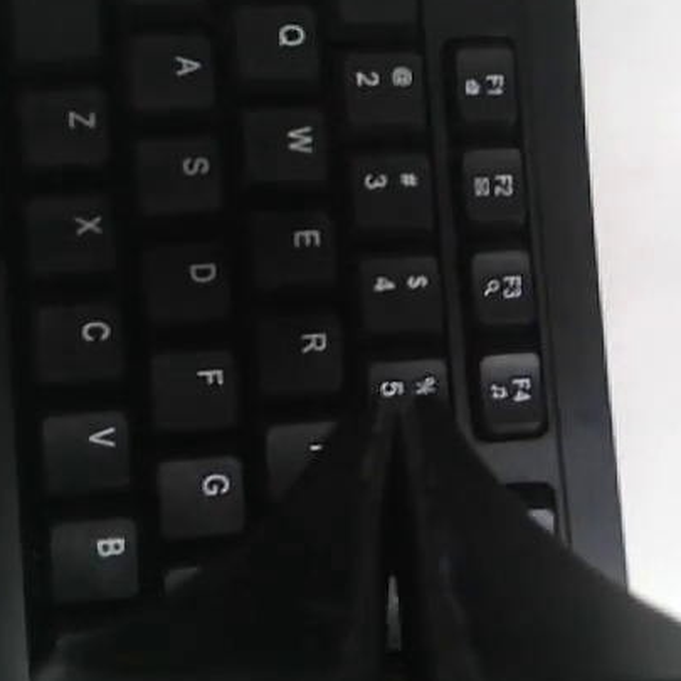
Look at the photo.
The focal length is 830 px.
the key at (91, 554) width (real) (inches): 0.6
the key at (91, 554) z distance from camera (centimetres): 14.1
